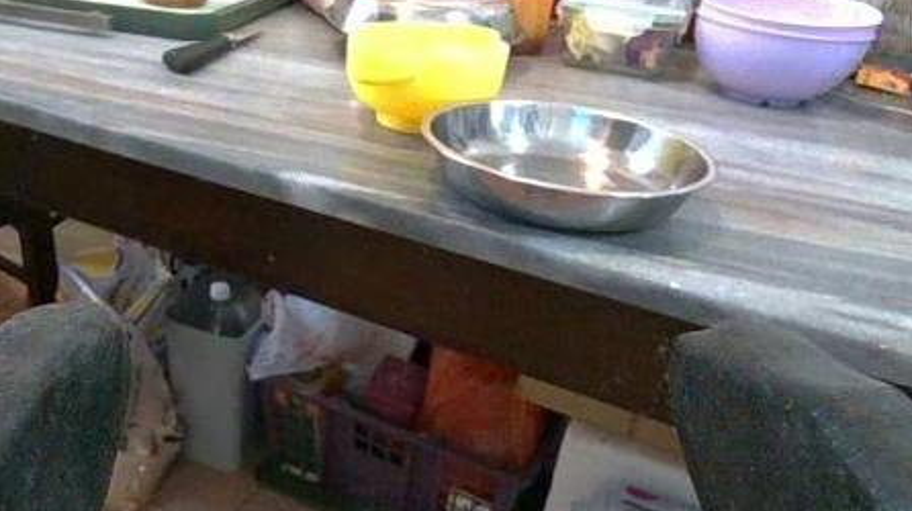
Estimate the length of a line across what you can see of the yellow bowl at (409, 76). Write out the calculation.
Actual size ≈ 9.9 cm
Endpoints: (348, 76), (504, 76)
Apparent size = 504 - 348 = 156 px
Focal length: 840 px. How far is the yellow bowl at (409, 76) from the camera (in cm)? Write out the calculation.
Distance = focal length × actual size / apparent size = 840 × 9.9 / 156 = 53.3 cm
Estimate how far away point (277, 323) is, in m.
1.146
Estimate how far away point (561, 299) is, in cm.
43.6
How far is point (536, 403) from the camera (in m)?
1.017
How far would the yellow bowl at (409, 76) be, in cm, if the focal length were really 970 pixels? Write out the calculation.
Distance = focal length × actual size / apparent size = 970 × 9.9 / 156 = 61.6 cm
